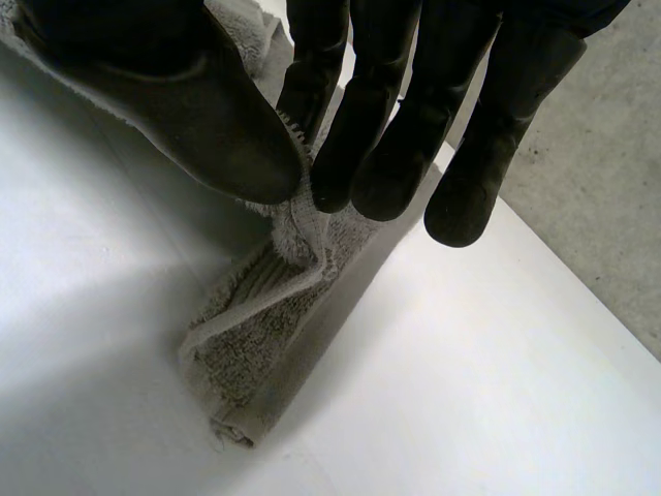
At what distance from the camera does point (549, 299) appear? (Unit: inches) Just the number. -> 19.7
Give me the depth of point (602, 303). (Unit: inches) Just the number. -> 22.0
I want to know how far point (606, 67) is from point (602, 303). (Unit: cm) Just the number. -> 31.1
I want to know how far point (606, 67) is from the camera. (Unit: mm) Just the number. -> 511
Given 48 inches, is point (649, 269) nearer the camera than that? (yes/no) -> Yes
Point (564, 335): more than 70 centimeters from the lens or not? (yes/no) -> No
